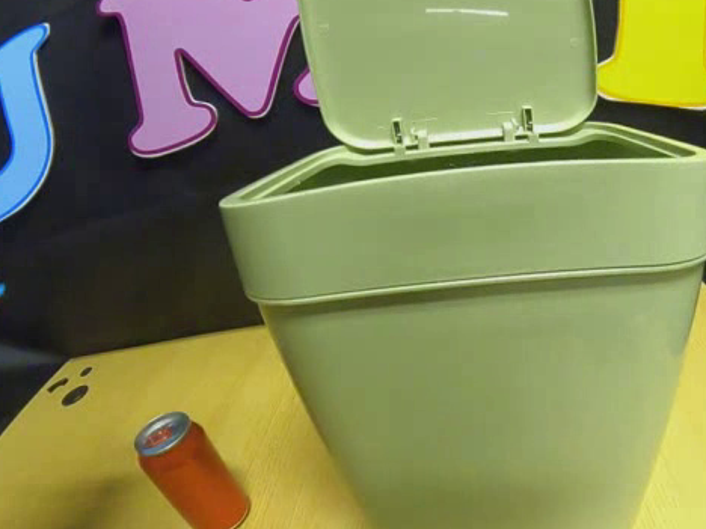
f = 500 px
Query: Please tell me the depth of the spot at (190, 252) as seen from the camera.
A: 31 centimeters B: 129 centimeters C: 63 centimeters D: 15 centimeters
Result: C
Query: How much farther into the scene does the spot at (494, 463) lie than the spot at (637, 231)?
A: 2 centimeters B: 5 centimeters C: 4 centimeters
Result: B
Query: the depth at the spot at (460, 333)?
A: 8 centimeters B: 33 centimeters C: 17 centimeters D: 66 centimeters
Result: C
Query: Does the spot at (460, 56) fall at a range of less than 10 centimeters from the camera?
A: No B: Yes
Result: A
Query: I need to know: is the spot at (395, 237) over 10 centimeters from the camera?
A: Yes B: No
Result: A
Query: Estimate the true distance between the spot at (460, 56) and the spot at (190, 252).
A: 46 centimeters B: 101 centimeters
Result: A
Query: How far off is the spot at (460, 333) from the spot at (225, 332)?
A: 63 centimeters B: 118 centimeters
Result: A
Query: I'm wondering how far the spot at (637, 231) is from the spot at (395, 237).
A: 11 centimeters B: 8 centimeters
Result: B
